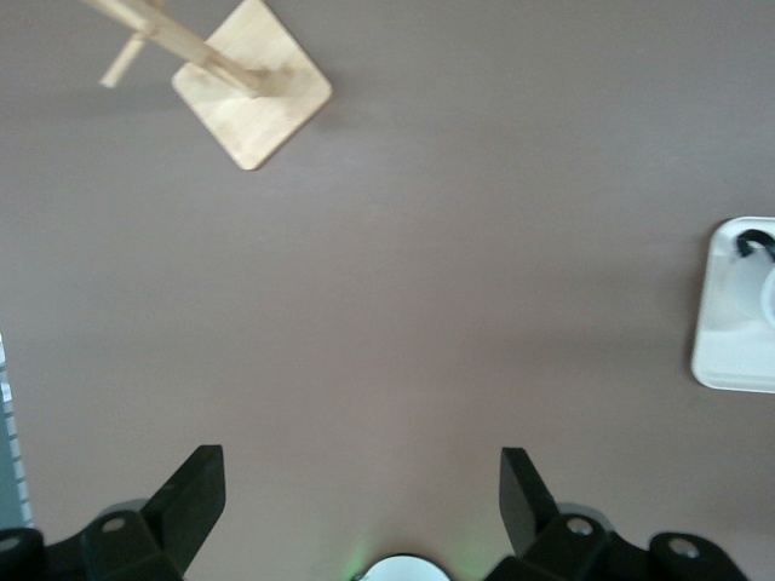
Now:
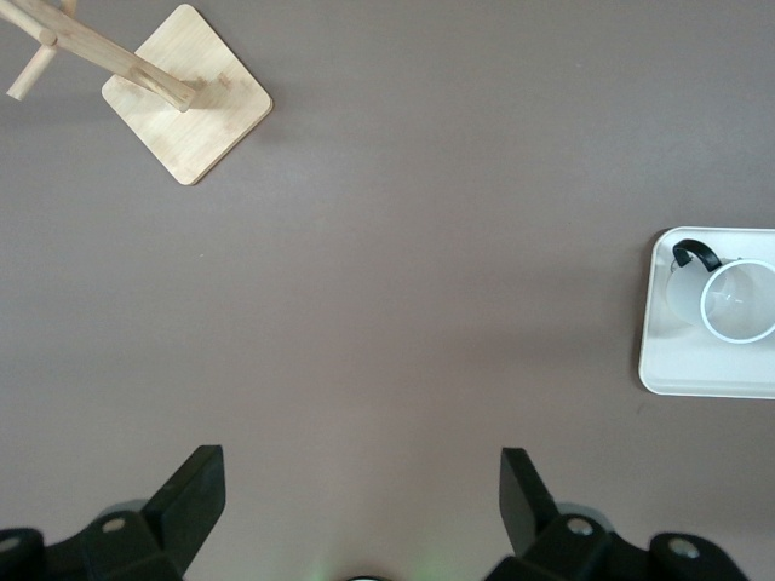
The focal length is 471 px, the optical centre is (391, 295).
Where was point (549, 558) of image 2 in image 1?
on the gripper
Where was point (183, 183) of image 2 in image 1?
[245, 168]
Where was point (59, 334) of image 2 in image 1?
[129, 308]
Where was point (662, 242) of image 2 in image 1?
[723, 232]
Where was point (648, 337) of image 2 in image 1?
[704, 330]
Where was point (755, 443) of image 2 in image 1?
out of view
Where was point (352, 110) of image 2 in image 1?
[409, 98]
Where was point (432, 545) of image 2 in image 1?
[474, 527]
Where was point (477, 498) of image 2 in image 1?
hidden
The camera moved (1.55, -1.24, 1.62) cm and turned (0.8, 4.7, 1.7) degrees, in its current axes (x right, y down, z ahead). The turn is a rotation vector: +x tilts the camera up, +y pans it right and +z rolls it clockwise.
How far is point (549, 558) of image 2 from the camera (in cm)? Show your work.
Match in image 1: it moves with the camera, so can't triangulate
Estimated depth ≈ 9.2 cm
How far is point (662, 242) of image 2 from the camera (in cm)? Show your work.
Match in image 1: (723, 232)
Lens distortion: small
Corrected for the turn = (723, 232) rotated by (-0.8, -4.7, -1.7) degrees = (666, 233)
Shift in y = 233 − 242 = -9 px, too small to triangulate
Estimated depth ≈ 59.0 cm
